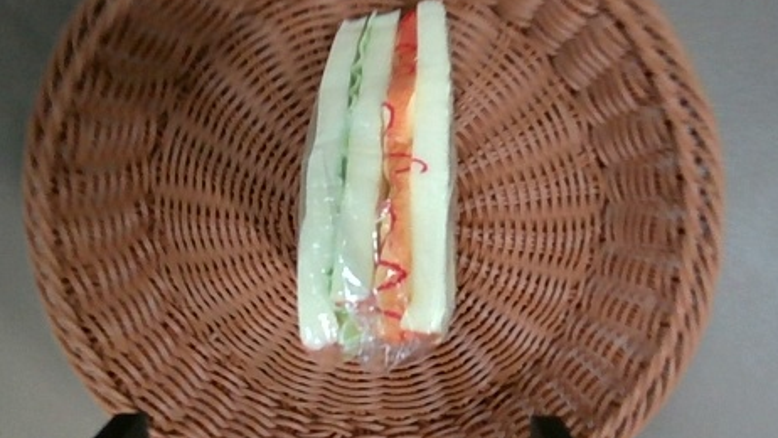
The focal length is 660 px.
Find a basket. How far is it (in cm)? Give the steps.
Pixel: (155, 69)
Edges: (26, 201), (721, 201)
Size in the image = 721 - 26 = 695 px
Physical size ≈ 28.8 cm
Depth = focal length * physical size / size in the image = 660 * 28.8 / 695 = 27.3 cm
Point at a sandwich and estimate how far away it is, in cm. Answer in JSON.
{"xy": [378, 179], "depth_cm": 22.8}
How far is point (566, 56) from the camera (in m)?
0.28
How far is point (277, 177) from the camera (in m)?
0.31
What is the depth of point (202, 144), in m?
0.31
